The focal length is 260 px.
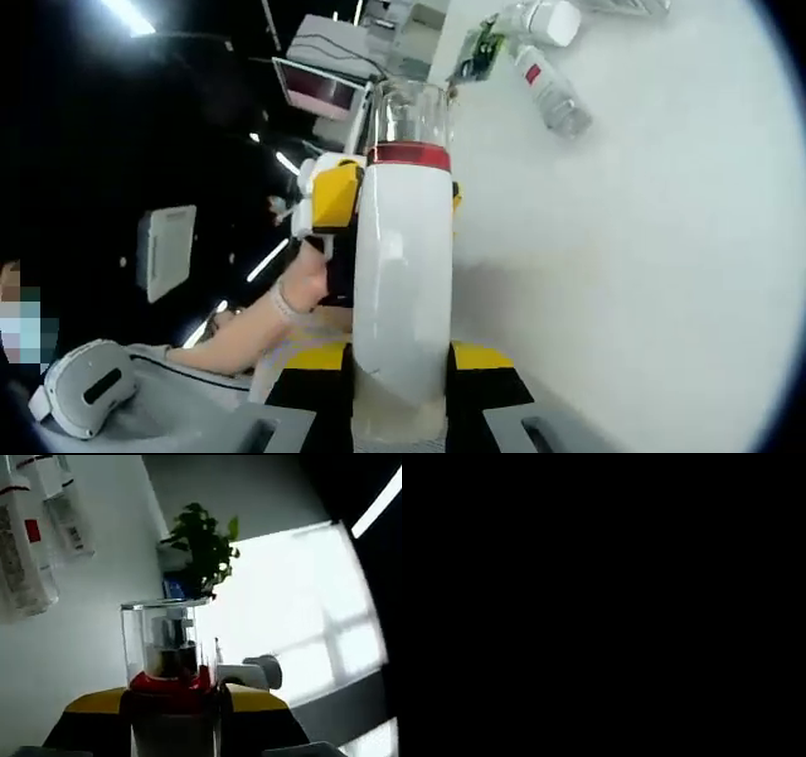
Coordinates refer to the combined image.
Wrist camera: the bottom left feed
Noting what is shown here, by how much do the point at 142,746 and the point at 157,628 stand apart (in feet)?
0.199

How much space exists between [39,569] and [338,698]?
286.0 cm

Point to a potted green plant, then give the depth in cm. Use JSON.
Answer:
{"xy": [201, 547], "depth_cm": 98.5}

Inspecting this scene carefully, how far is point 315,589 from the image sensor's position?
2.559 m

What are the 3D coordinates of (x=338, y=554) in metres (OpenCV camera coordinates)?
(1.577, -0.534, 2.612)

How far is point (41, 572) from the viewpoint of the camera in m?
0.143

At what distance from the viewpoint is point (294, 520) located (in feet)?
8.698

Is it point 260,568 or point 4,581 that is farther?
point 260,568

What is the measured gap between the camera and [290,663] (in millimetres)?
2448

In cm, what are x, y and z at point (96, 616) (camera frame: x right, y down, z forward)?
(-12.1, 1.4, 28.6)

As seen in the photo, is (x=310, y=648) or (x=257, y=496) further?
(x=257, y=496)

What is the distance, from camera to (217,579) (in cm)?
102.0

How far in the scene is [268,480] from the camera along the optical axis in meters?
2.712

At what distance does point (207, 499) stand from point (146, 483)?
1.771 metres

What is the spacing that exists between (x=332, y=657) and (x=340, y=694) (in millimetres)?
409

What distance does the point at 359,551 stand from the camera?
2.608 m

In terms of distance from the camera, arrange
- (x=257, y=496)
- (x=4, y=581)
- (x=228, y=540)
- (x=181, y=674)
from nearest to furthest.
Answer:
(x=181, y=674) < (x=4, y=581) < (x=228, y=540) < (x=257, y=496)

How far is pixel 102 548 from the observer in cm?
35.3
